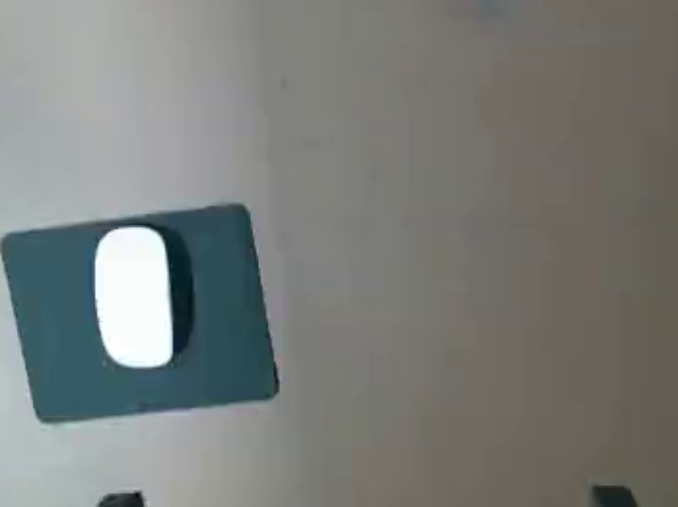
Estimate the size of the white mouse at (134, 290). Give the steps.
Actual span ≈ 11.3 cm
Opposite edges: (134, 228), (134, 368)
Apparent span = 368 − 228 = 140 px
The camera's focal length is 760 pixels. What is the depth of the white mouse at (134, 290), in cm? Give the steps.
Depth = focal length × actual span / apparent span = 760 × 11.3 / 140 = 61.3 cm
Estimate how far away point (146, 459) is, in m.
0.630
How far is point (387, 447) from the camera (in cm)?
61.9
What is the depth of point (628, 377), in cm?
60.3
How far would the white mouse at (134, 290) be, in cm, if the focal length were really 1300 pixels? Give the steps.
Depth = focal length × actual span / apparent span = 1300 × 11.3 / 140 = 104.9 cm
